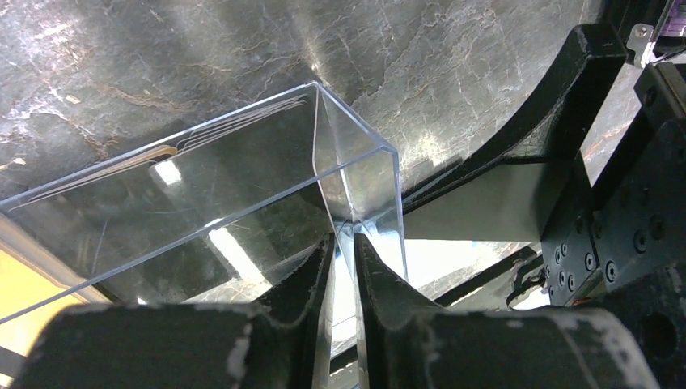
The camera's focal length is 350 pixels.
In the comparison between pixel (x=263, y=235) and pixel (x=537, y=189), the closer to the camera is pixel (x=537, y=189).
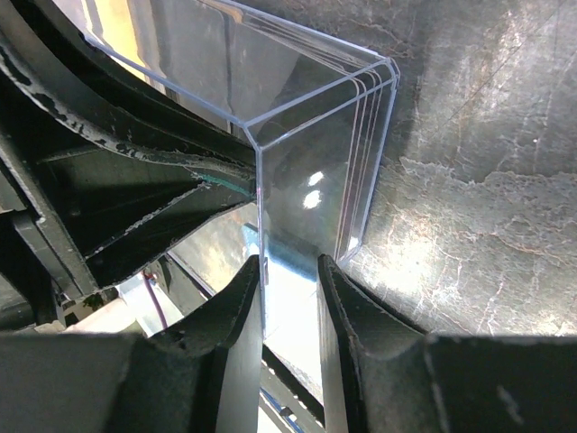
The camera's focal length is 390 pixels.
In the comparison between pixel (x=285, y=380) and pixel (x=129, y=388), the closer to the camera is pixel (x=129, y=388).
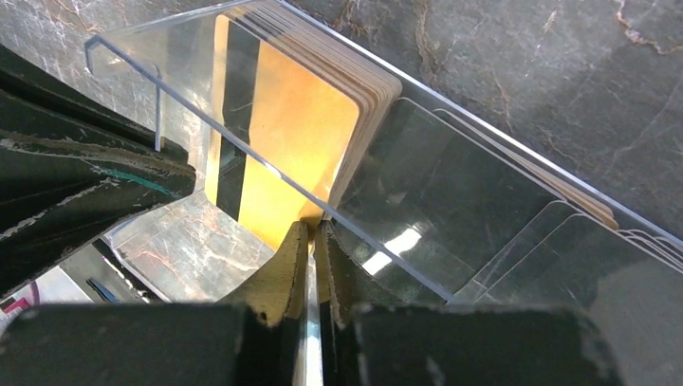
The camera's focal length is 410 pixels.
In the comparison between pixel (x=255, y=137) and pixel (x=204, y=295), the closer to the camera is pixel (x=255, y=137).
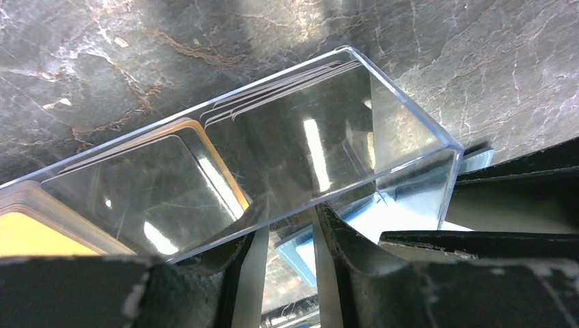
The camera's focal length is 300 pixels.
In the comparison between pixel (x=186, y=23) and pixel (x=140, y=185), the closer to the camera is pixel (x=186, y=23).
